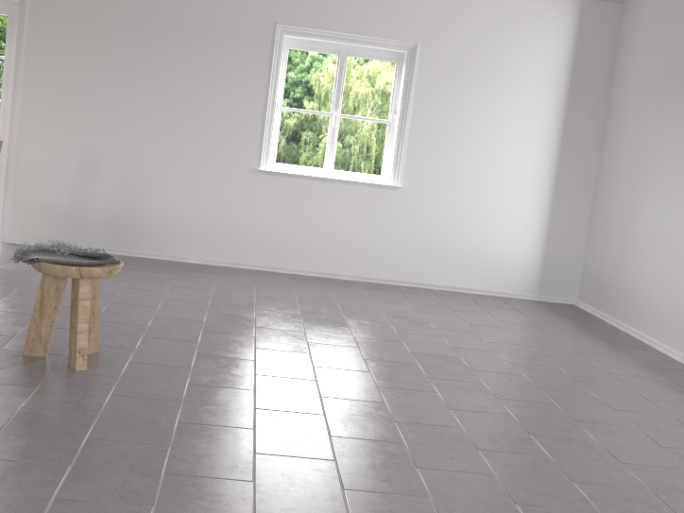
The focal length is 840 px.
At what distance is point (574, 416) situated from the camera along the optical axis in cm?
411

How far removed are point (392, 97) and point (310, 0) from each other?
43.1 inches

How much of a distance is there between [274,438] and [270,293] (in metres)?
2.97

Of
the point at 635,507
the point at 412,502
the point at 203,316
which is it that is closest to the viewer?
the point at 412,502

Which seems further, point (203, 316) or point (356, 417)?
point (203, 316)

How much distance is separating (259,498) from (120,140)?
4786 millimetres

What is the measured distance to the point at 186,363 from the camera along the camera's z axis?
414 cm

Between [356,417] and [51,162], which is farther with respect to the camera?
[51,162]

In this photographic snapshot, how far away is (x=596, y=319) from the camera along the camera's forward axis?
688cm

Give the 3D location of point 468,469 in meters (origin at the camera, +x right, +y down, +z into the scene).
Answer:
(0.48, 0.81, 3.24)

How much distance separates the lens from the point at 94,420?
3.21 metres

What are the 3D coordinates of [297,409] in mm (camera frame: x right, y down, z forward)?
(-196, 663, 3664)

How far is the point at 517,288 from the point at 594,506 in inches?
176

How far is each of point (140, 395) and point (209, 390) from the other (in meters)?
0.32

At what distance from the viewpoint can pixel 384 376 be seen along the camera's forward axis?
4.37m

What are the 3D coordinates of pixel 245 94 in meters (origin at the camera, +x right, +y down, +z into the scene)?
(-0.81, -1.35, 6.95)

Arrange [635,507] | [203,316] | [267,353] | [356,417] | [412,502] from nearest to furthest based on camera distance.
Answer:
[412,502]
[635,507]
[356,417]
[267,353]
[203,316]

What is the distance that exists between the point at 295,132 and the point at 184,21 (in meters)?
1.32

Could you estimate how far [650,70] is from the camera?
6539 mm

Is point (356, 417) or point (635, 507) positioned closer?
point (635, 507)

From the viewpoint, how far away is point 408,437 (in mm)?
3495

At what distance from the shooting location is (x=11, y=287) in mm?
5286

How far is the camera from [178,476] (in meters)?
2.82
